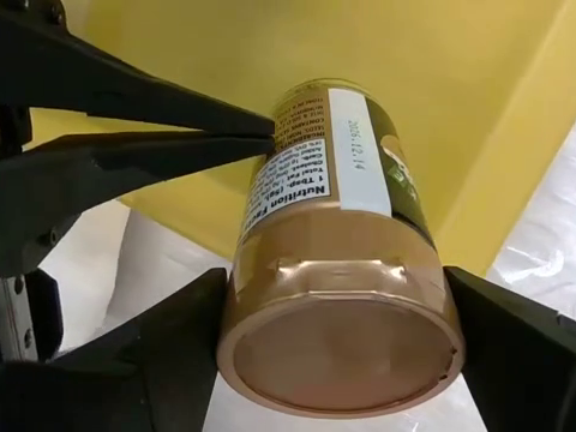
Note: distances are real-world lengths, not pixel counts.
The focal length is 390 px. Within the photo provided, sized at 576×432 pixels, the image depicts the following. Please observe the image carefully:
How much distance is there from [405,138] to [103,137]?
0.451ft

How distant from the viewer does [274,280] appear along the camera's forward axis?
80 millimetres

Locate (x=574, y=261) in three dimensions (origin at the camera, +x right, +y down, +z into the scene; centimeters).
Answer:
(13.4, 2.1, 17.7)

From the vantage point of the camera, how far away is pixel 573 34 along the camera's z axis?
0.164 meters

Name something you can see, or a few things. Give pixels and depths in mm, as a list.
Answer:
- yellow tray (414,84): 187 mm
- tan-lidded spice jar (336,240): 84 mm
- tan lid (336,360): 91 mm

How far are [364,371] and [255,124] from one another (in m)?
0.076

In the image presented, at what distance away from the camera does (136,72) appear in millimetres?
104

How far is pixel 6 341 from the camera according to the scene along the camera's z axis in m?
0.118

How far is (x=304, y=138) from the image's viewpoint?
0.379 ft

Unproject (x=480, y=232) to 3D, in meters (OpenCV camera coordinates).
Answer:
(0.094, 0.008, 0.186)

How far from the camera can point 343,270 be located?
79mm

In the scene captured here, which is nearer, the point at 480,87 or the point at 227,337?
the point at 227,337

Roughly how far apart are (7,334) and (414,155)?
176 millimetres

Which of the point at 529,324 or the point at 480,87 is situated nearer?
the point at 529,324

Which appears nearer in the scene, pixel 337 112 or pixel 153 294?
pixel 337 112

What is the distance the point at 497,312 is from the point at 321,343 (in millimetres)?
37

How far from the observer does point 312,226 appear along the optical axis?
0.087 metres

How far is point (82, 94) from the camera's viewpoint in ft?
0.320
